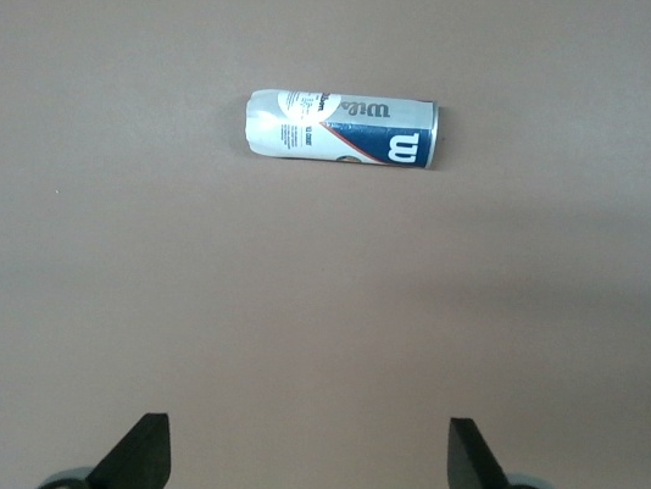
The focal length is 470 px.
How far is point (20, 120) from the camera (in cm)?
59.3
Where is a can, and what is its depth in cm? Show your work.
Position in the image: (291, 123)
Endpoints: (247, 120), (435, 134)
Size in pixels = √((435 − 247)² + (134 − 120)²) = 189 px
Actual size ≈ 20.9 cm
Distance from the camera = focal length × actual size ÷ size in pixels = 470 × 20.9 ÷ 189 = 52.0 cm
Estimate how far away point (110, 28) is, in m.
0.56
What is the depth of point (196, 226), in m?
0.61
